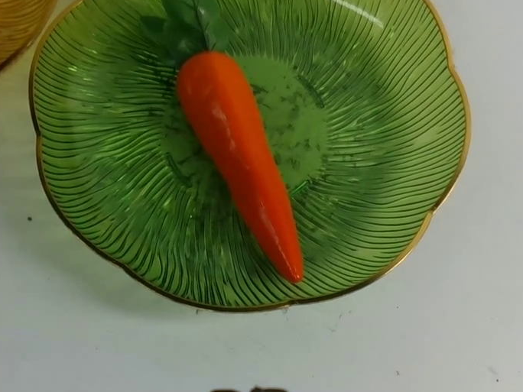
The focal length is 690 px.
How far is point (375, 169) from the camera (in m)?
0.40
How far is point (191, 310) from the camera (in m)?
0.39
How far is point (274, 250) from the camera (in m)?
0.36
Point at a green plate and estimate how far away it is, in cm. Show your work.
Pixel: (337, 45)
Edge pixels: (37, 142), (468, 142)
Apparent size = 468 - 37 = 431 px
Real size ≈ 23.8 cm
Distance from the camera = focal length * real size / apparent size = 690 * 23.8 / 431 = 38.1 cm
